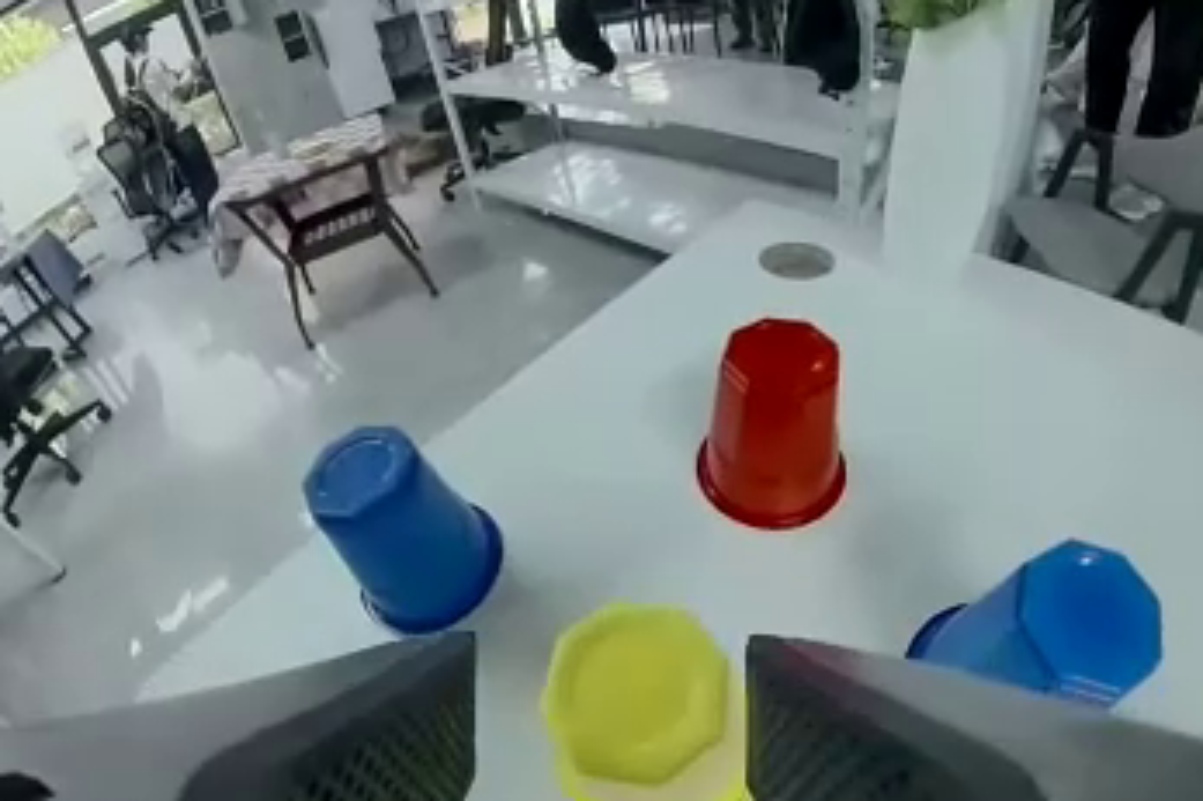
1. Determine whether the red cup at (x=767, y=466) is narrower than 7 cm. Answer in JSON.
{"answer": true}
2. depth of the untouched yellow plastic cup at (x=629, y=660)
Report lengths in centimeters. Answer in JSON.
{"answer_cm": 14.2}
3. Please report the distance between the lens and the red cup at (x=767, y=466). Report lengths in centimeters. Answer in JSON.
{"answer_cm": 21.9}
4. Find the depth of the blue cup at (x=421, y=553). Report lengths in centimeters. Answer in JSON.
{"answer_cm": 19.7}
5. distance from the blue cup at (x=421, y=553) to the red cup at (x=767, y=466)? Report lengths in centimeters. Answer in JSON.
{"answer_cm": 14.8}
